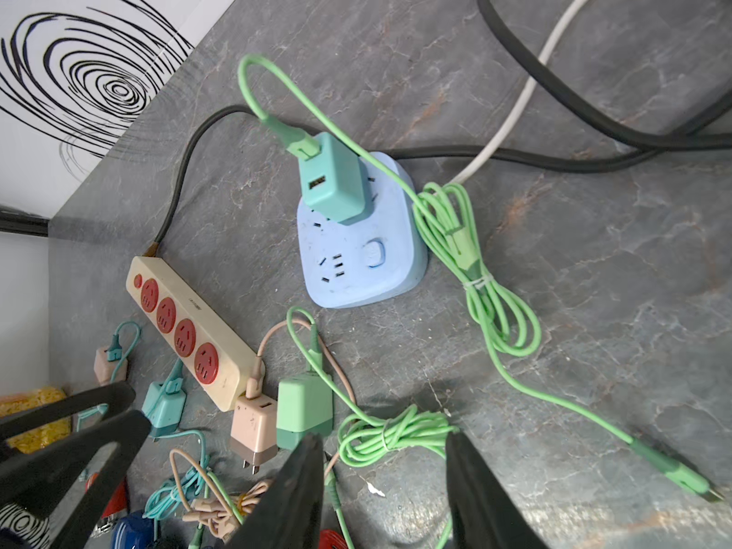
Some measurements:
[request] I need to know: is the spot at pixel (289, 437) over 9.7 centimeters from the camera? Write 1 for yes and 0 for no.
[reply] 1
[request] The spot at pixel (551, 206) is how far from the camera in centimeters? Roughly is fine.
[reply] About 18 centimeters
[request] When you look at this picture and think about how far things are from the camera, which would you say is nearer, the spot at pixel (577, 438) or the spot at pixel (267, 202)?
[reply] The spot at pixel (577, 438)
